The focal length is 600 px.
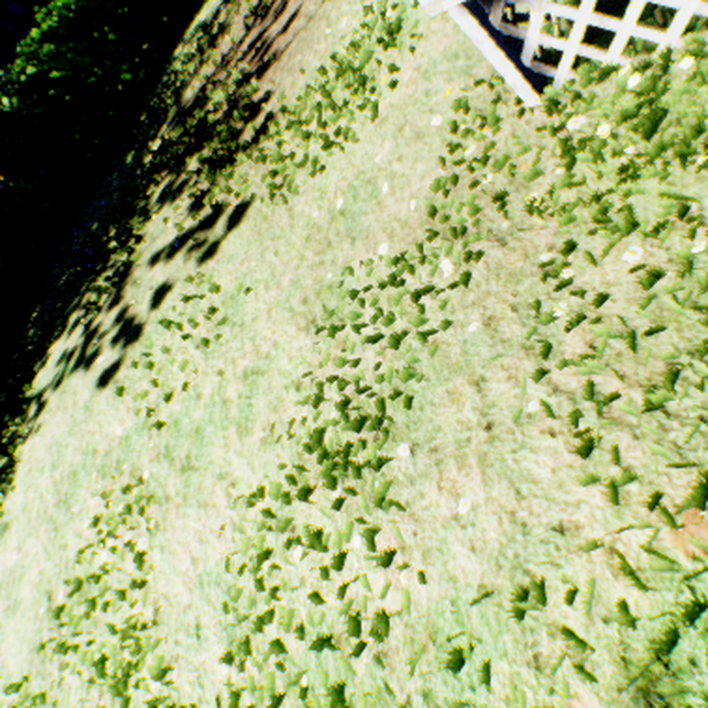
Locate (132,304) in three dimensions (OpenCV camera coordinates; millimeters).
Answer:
(-2647, -608, 7234)

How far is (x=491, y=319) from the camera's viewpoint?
9.68 feet

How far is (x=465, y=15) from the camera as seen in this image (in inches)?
120

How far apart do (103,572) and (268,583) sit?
1.90 metres

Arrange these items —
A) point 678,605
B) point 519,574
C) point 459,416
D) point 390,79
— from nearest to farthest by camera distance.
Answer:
point 678,605
point 519,574
point 459,416
point 390,79

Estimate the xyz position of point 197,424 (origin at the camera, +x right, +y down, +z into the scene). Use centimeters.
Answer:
(-120, 53, 467)

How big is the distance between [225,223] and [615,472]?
5.17 meters

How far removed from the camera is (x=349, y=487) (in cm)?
310

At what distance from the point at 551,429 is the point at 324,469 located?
134 centimetres

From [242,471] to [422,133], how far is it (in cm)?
268

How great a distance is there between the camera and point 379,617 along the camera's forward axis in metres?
2.62

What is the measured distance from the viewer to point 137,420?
222 inches

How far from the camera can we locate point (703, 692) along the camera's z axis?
1.59 metres

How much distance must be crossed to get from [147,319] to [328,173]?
2.85m

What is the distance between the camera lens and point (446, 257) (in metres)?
3.41

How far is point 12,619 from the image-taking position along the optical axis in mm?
5580

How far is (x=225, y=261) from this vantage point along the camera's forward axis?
19.5 feet

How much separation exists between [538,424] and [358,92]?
3835 millimetres

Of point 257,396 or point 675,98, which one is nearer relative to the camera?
point 675,98

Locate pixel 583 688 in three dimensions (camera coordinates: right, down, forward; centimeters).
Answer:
(67, 97, 176)

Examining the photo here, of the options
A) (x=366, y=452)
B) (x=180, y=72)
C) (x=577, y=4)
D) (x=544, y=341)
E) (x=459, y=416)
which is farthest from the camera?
(x=180, y=72)

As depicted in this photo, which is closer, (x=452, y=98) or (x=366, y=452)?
(x=366, y=452)

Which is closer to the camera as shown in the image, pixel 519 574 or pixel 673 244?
pixel 519 574
